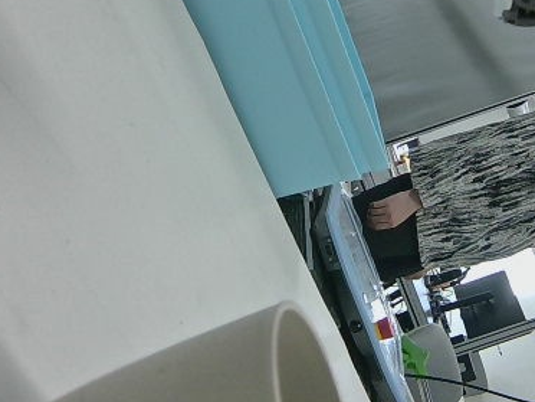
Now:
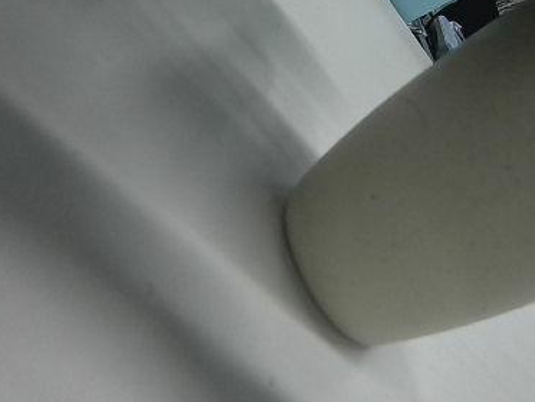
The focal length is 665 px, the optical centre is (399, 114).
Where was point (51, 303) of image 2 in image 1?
out of view
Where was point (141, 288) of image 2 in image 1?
out of view
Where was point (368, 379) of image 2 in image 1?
out of view
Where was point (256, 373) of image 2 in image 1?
out of view
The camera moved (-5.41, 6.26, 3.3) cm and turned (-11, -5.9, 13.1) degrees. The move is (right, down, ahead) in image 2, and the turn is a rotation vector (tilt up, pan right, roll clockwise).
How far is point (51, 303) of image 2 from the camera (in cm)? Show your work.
Same point in image 1: out of view, so can't triangulate
Depth by eye ≈ 10.3 cm
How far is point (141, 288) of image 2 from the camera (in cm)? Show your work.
Same point in image 1: out of view, so can't triangulate
Depth by eye ≈ 12.2 cm
